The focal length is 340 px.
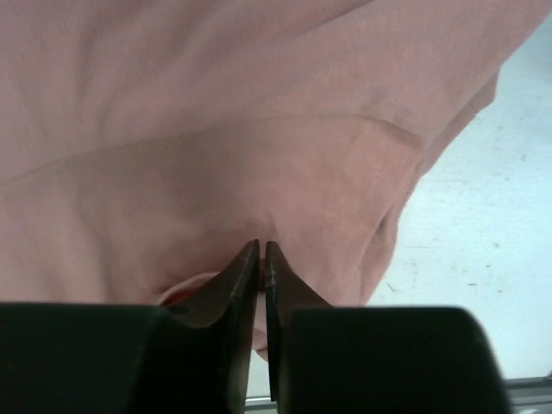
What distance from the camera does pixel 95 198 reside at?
0.159 m

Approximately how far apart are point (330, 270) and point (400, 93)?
0.312 feet

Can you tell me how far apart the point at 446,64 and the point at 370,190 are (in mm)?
63

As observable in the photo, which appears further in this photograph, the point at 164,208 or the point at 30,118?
the point at 164,208

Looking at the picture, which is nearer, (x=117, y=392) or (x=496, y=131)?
(x=117, y=392)

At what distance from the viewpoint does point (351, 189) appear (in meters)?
0.167

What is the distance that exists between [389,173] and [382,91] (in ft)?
0.136

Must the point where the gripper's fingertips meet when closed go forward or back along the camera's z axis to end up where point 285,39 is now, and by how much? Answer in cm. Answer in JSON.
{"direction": "back", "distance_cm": 2.1}

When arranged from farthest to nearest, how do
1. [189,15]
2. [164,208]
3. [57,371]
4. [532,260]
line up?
[532,260], [164,208], [189,15], [57,371]

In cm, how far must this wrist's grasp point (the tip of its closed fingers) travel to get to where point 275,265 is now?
3.9

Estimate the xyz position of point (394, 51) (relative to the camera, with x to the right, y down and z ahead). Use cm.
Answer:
(4.5, -6.1, 12.8)

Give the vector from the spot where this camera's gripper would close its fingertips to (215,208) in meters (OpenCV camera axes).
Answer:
(-0.024, -0.018, 0.018)

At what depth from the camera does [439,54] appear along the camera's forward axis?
0.126 m

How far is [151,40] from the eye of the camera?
0.129 m

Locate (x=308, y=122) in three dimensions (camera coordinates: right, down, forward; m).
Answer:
(0.014, -0.039, 0.149)

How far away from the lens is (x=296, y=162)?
0.524 ft

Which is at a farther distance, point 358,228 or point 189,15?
point 358,228

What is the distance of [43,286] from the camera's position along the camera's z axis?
0.176 metres

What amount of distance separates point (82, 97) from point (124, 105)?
16 millimetres

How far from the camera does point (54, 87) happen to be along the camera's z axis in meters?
0.130

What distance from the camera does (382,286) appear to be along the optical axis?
0.240m

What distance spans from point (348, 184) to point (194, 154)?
75 millimetres

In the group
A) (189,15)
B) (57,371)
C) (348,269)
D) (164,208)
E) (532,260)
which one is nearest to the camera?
(57,371)

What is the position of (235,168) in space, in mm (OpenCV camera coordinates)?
(-19, -20, 158)

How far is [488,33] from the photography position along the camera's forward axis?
0.118 meters

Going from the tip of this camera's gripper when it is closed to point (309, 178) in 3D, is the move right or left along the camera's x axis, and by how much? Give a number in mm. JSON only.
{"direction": "right", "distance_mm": 22}

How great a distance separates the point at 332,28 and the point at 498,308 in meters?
0.263
